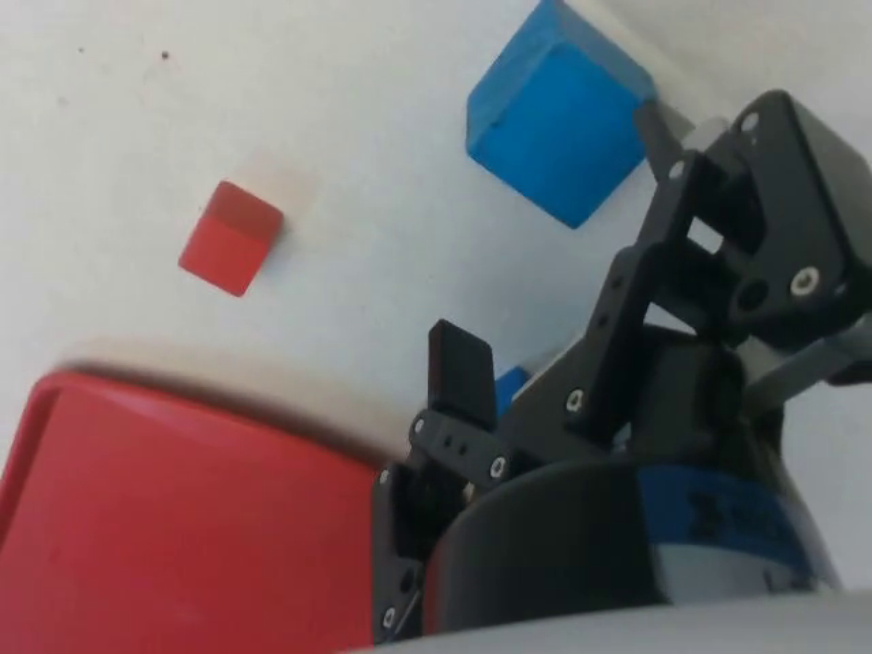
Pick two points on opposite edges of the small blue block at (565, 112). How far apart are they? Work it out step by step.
Actual span ≈ 6.1 cm
Edge pixels: (509, 185), (616, 47)
Apparent span = √((616 - 509)² + (185 - 47)²) = 175 px
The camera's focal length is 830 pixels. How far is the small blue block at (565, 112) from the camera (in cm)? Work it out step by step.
Depth = focal length · actual span / apparent span = 830 · 6.1 / 175 = 28.9 cm
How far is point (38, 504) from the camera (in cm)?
46.6
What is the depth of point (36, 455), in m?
0.442
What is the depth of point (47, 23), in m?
0.305
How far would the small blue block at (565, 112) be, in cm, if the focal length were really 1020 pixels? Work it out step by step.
Depth = focal length · actual span / apparent span = 1020 · 6.1 / 175 = 35.6 cm
